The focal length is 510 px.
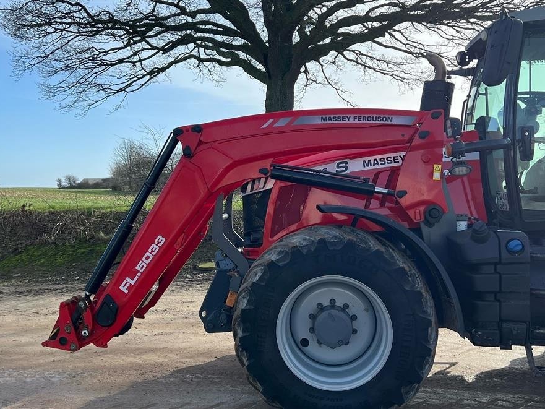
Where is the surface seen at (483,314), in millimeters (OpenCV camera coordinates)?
(1472, 764, 3573)

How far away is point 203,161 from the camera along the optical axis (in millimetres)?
3875

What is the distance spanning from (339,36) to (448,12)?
279 centimetres

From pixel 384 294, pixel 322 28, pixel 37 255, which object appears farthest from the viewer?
pixel 322 28

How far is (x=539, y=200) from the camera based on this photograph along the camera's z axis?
158 inches

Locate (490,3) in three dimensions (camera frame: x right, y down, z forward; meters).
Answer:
(5.32, -4.90, 12.48)

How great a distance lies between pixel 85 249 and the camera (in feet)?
35.3

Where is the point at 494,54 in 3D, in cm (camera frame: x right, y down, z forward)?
(148, -100, 342)

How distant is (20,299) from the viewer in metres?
8.14

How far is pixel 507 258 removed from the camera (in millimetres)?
3569

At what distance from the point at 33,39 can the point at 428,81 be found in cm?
1136

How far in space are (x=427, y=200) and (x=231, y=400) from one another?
210cm

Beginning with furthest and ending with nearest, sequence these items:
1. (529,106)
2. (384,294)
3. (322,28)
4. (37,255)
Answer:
(322,28) > (37,255) > (529,106) > (384,294)

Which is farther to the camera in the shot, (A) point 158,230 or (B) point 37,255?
(B) point 37,255

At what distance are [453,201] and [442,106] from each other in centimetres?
96

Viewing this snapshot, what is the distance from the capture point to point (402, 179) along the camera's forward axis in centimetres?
375

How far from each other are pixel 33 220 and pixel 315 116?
9.76m

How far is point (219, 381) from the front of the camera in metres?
4.26

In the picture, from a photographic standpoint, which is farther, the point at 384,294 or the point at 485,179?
the point at 485,179

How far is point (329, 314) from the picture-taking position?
11.4 feet

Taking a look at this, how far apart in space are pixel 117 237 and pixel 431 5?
11361 mm

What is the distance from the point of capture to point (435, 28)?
13781 millimetres
